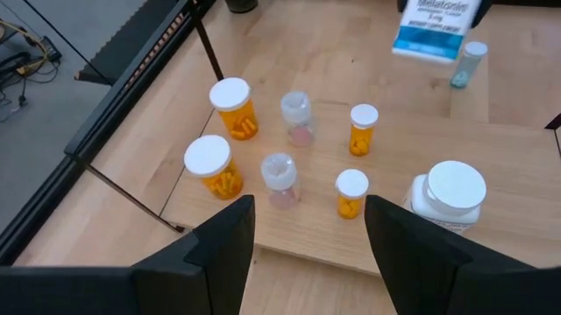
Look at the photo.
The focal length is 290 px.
| length of the blue-edged label | 45 mm |
| the white bottle at pixel (447, 192) z distance from camera | 203 mm |
